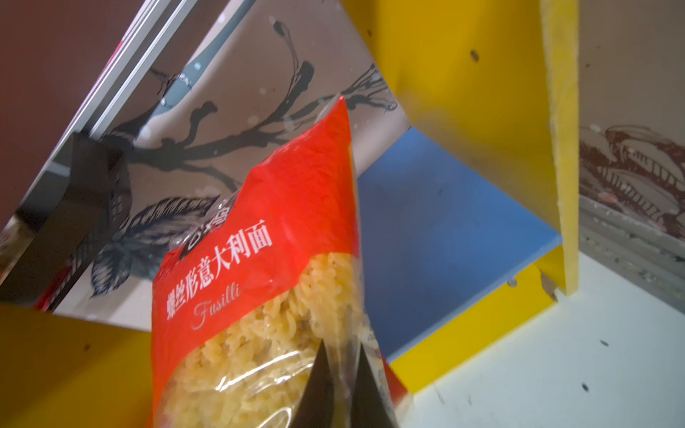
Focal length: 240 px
the surface at (255, 386) depth estimate - 0.095 metres
the surface at (602, 108) depth estimate - 0.210 metres
the surface at (553, 383) depth estimate - 0.231 metres
the surface at (554, 144) depth estimate - 0.107 metres
the surface at (425, 215) depth estimate - 0.239 metres
the surface at (505, 108) depth estimate - 0.117 metres
the surface at (441, 104) distance to camera - 0.181 metres
real distance the surface at (505, 108) to the surface at (425, 215) - 0.132 metres
